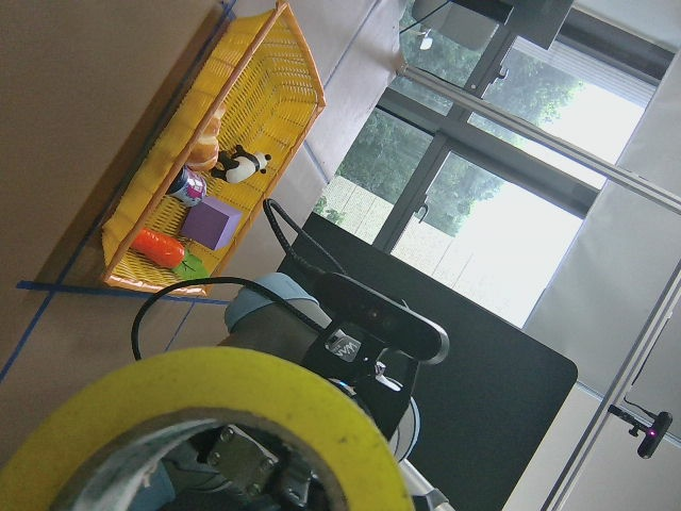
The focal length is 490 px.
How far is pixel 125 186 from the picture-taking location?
616 millimetres

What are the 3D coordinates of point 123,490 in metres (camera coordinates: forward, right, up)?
(0.135, -0.059, -0.063)

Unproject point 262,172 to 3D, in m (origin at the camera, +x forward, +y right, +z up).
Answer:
(0.813, -0.129, 0.140)

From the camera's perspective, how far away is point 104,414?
0.116 meters

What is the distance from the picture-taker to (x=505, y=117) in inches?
53.15

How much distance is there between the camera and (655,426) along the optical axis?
1.168m

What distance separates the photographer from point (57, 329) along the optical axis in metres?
0.643

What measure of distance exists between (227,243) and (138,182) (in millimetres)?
228

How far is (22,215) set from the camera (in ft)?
1.624

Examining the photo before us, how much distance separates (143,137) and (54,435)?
1.787ft

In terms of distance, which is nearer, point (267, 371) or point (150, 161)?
point (267, 371)

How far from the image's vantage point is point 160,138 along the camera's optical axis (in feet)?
2.004

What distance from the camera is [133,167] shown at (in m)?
0.612

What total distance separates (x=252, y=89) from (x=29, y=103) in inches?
14.33

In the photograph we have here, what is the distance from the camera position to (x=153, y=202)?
0.574 m

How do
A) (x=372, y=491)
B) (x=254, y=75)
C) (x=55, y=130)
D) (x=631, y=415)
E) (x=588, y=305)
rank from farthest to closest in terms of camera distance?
(x=588, y=305) > (x=631, y=415) > (x=254, y=75) > (x=55, y=130) > (x=372, y=491)

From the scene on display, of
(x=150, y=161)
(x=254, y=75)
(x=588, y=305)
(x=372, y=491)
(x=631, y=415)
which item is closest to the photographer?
(x=372, y=491)

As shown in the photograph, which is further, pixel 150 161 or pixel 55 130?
pixel 150 161

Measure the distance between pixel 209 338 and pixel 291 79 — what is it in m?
0.659

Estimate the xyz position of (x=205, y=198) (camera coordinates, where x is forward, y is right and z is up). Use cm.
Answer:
(78.2, -21.3, 9.5)

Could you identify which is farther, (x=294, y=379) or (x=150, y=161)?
(x=150, y=161)

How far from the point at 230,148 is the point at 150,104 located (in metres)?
0.210

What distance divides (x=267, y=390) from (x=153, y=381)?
0.091 ft
